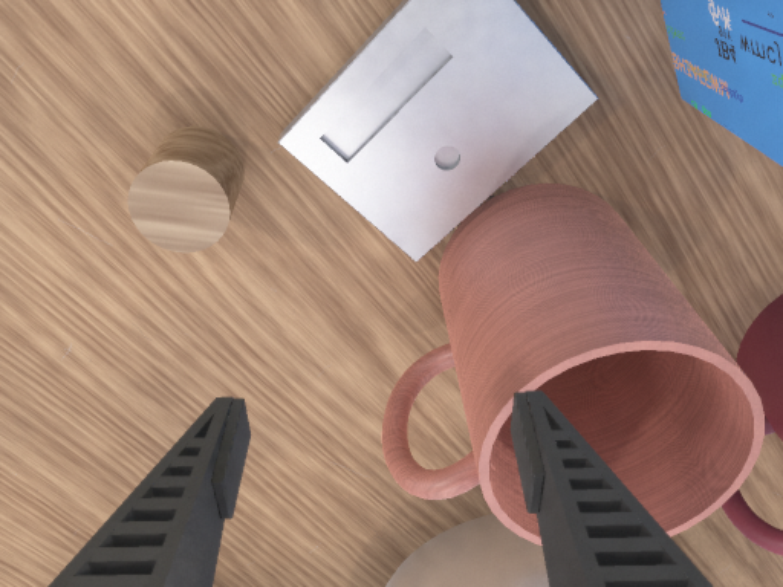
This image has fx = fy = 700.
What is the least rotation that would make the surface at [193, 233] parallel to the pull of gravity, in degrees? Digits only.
90
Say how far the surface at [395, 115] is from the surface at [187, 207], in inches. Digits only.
3
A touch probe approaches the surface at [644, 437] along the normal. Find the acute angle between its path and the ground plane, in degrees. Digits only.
0
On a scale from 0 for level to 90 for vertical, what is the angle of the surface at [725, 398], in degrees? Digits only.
90
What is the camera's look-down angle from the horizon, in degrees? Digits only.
59
